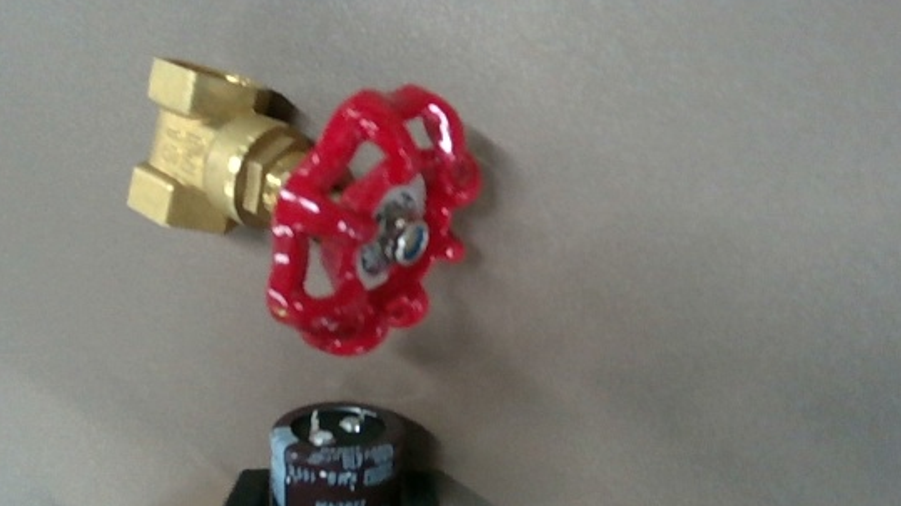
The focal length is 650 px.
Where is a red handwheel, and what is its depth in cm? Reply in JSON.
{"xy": [378, 227], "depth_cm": 11.3}
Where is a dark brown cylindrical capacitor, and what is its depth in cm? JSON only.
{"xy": [338, 453], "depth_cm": 13.4}
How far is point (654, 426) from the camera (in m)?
0.138
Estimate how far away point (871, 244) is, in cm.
11.8
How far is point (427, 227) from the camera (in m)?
0.118
